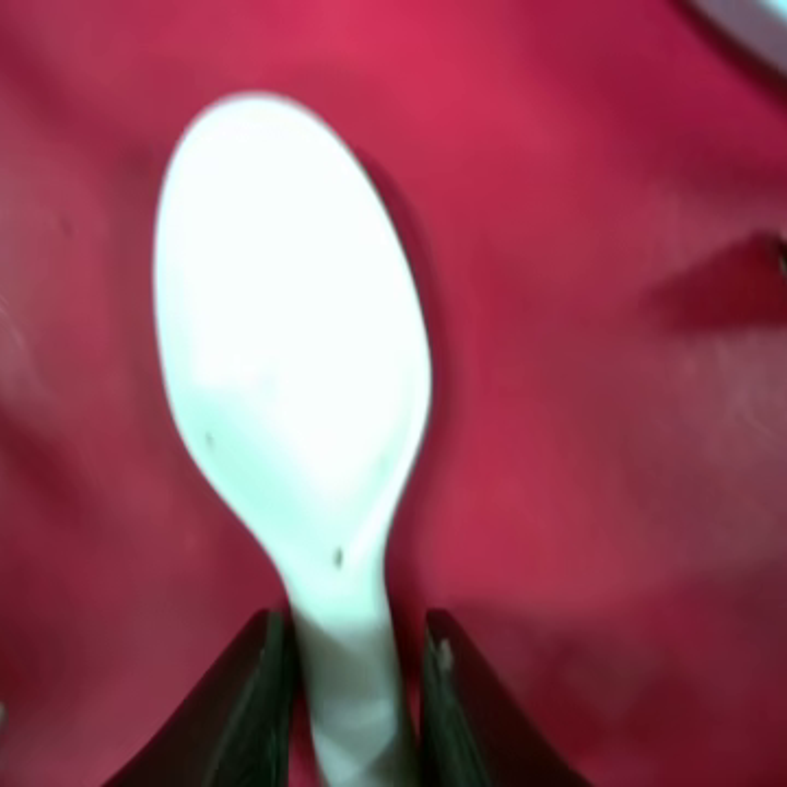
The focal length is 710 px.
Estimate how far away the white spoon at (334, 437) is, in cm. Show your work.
Physical size ≈ 3.0 cm
Endpoints: (192, 457), (422, 426)
Size in the image = √((422 - 192)² + (457 - 426)²) = 232 px
Depth = focal length × physical size / size in the image = 710 × 3.0 / 232 = 9.2 cm
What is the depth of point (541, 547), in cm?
10.3
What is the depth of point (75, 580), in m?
0.100
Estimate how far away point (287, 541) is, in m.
0.091
